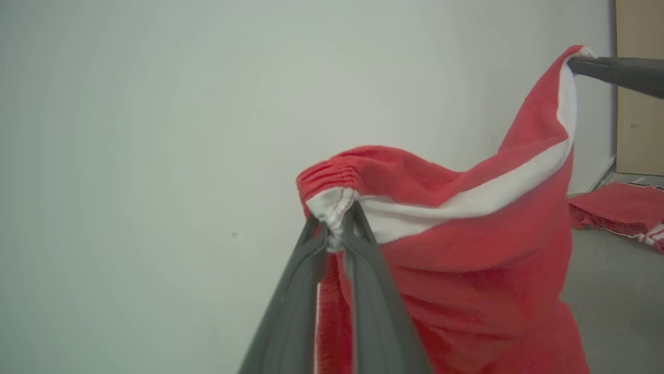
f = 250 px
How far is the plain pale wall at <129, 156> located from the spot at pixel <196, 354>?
28.9 centimeters

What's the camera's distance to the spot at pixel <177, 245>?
33.2 centimeters

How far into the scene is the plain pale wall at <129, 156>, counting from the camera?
29.9 centimeters

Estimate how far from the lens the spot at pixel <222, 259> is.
36.0 centimeters

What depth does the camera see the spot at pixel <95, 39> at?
29.4 centimeters

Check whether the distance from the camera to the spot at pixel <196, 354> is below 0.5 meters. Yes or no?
yes

